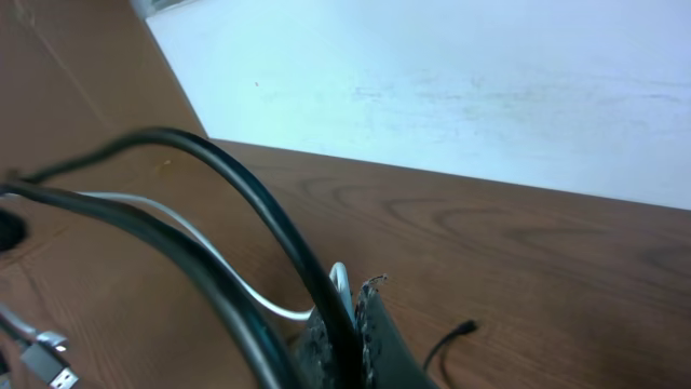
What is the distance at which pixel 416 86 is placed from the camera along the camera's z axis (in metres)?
0.539

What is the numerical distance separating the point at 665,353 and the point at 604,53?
0.300 metres

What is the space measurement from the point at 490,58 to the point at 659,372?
1.204 feet

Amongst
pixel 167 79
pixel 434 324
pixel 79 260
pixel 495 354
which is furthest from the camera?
pixel 167 79

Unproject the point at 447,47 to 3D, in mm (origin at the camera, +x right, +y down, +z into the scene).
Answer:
(143, -197, 474)

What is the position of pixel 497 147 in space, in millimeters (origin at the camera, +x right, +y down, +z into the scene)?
(229, -67, 517)

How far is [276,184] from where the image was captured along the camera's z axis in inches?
28.80

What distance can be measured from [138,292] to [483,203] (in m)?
0.565

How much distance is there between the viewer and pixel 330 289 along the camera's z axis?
81mm

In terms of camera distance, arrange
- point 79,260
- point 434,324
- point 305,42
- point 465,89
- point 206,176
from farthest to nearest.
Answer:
point 206,176 → point 79,260 → point 305,42 → point 465,89 → point 434,324

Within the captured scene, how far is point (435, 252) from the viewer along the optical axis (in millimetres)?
468

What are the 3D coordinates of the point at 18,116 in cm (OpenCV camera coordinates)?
(-69.4, -16.4, 74.5)

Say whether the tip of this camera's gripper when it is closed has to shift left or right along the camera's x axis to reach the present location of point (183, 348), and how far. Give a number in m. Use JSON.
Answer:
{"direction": "left", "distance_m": 0.207}

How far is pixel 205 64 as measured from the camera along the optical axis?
0.856 metres

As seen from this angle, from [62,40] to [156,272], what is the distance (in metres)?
0.597

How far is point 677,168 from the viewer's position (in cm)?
39.7

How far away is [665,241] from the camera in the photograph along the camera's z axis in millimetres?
388

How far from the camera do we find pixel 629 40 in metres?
0.357

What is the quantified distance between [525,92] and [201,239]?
0.575m

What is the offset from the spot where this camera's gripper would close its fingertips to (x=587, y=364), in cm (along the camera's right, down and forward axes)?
(22.2, 12.1, 21.9)

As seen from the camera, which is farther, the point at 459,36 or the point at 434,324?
the point at 459,36

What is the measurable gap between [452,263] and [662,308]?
20.2 cm

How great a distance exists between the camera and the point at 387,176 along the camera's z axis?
64.3cm

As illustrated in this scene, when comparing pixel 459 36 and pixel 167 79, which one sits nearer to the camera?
pixel 459 36

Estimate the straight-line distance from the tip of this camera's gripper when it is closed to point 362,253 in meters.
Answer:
0.414

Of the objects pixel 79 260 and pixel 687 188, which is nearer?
pixel 687 188

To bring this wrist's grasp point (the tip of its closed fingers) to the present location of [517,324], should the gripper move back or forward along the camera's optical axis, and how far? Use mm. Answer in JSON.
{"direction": "forward", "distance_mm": 264}
